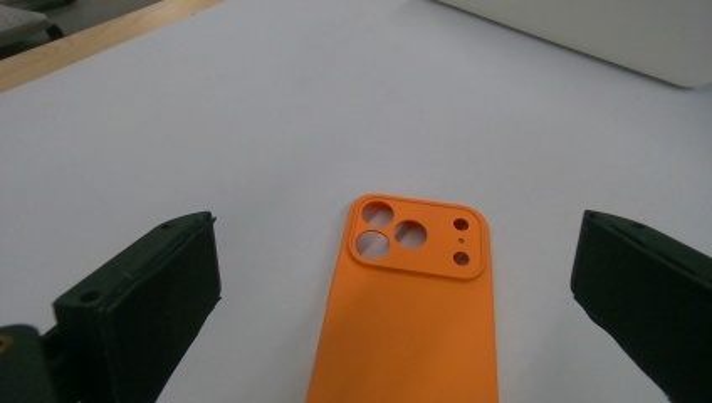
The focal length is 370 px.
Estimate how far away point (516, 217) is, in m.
0.209
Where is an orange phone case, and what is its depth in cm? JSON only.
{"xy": [407, 351], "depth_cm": 15.4}
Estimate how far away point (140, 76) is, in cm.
29.2
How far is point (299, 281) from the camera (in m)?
0.185
